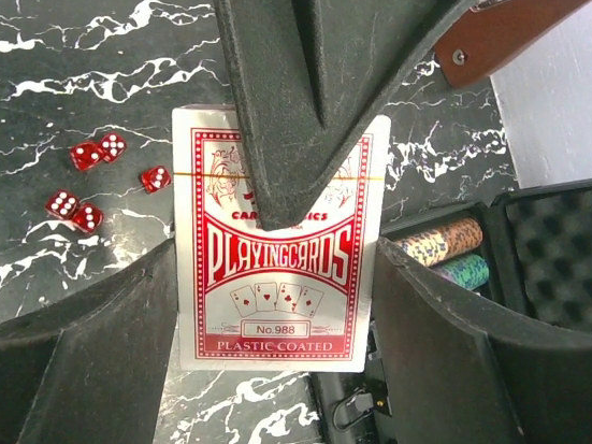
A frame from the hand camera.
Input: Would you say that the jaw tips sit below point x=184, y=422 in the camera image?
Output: No.
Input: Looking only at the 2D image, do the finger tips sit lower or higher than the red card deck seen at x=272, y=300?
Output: Higher.
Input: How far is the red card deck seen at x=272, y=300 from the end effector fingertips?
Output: 1.9 centimetres.
